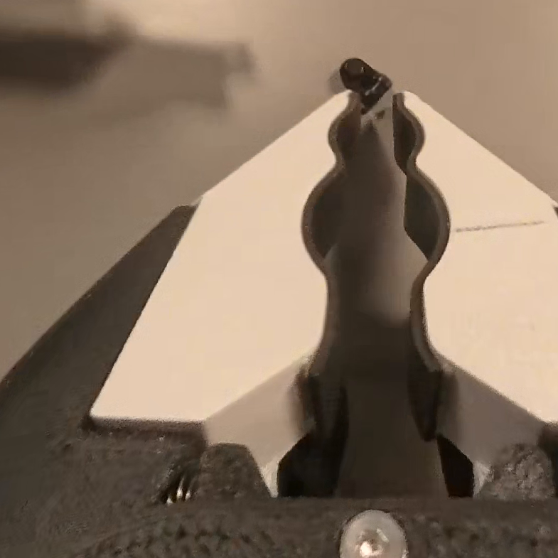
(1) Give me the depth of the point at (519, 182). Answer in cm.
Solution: About 9.5 centimetres.
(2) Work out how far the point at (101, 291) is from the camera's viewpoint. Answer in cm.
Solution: About 8.9 centimetres.
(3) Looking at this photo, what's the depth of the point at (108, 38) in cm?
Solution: About 16.1 centimetres.
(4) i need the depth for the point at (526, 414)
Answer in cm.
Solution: About 6.6 centimetres.
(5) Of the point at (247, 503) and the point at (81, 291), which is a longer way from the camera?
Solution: The point at (81, 291).
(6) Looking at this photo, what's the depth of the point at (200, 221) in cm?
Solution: About 9.7 centimetres.
